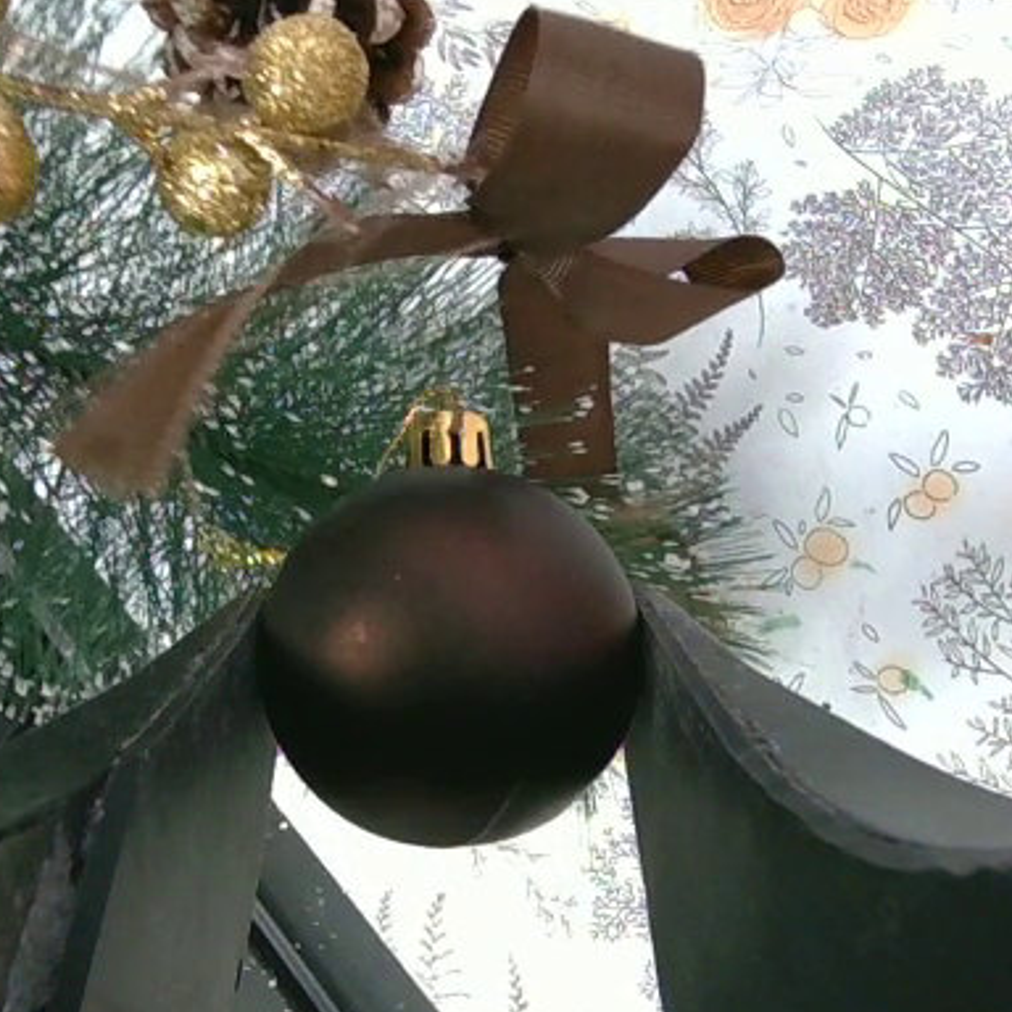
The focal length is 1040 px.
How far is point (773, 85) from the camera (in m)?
0.351
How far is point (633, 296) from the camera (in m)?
0.165
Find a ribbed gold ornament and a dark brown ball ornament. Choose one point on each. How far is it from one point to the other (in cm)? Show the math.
Ribbed gold ornament: at (307, 77), depth ≈ 11.8 cm
Dark brown ball ornament: at (449, 625), depth ≈ 11.5 cm
Difference in the image plane ≈ 6.5 cm
Depth difference = 11.8 − 11.5 = 0.3 cm
Total distance = √(difference in the image plane² + depth difference²) = √(6.5² + 0.3²) = 6.5 cm
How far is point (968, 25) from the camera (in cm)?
32.5
